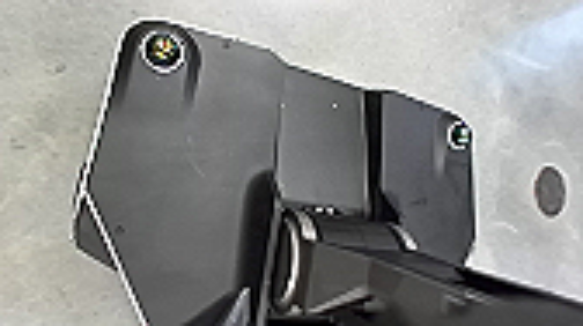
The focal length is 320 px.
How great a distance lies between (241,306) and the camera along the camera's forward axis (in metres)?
0.10

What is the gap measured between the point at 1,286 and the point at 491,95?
4.612 feet

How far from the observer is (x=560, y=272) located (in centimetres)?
117.5

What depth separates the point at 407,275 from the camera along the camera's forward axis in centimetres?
23.4

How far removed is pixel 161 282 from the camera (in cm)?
37.2

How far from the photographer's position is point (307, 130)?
53.1 centimetres

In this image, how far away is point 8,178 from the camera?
0.59 metres

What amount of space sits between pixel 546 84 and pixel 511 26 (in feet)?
0.90

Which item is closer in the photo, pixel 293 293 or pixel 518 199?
pixel 293 293

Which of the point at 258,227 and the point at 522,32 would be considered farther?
the point at 522,32

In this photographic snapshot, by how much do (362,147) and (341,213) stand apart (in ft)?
0.42

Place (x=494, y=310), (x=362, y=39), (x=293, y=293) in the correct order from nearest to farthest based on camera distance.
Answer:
(x=494, y=310) < (x=293, y=293) < (x=362, y=39)

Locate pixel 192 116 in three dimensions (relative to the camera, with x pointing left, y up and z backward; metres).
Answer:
(0.132, 0.063, -0.420)

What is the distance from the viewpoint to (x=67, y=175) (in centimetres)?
62.2

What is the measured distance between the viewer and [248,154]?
43.9 cm

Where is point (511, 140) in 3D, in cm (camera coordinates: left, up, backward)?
(-78.9, 8.1, -112.7)

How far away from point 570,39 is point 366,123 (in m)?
1.28

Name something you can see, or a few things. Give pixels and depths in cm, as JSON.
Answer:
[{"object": "dark round disc", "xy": [550, 192], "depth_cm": 119.6}]
